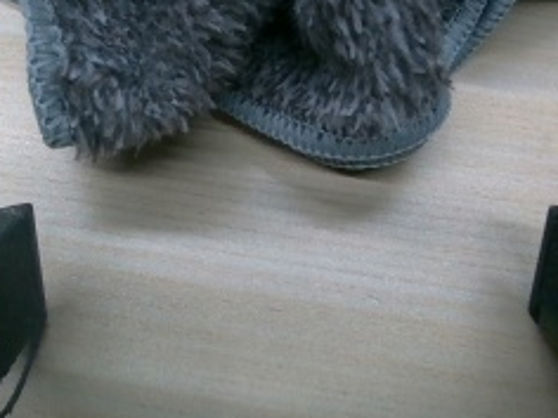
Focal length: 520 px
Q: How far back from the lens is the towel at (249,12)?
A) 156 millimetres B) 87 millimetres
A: B
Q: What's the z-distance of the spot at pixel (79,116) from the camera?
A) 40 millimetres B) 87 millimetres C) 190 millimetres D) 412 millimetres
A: B
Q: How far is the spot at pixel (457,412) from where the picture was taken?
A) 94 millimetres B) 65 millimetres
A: A
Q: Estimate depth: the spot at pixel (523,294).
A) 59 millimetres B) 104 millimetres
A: B
